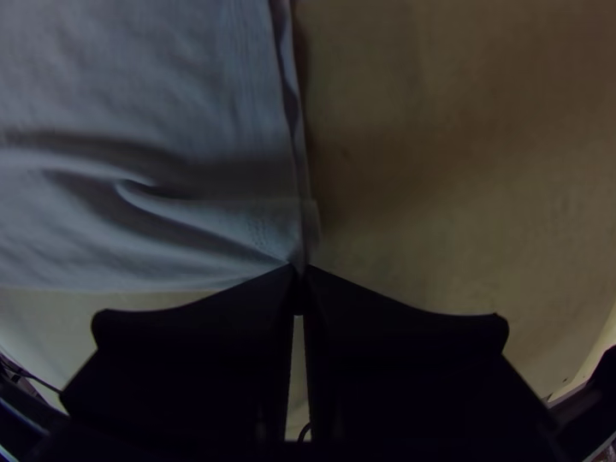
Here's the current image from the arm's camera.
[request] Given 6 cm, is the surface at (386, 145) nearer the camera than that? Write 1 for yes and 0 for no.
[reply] 0
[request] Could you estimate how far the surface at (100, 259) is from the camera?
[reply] about 14.2 cm
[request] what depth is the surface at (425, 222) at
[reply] about 13.9 cm
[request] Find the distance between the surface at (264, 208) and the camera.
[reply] about 12.7 cm
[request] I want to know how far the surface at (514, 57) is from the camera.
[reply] about 10.2 cm
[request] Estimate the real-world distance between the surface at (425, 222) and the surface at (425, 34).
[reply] about 9.0 cm
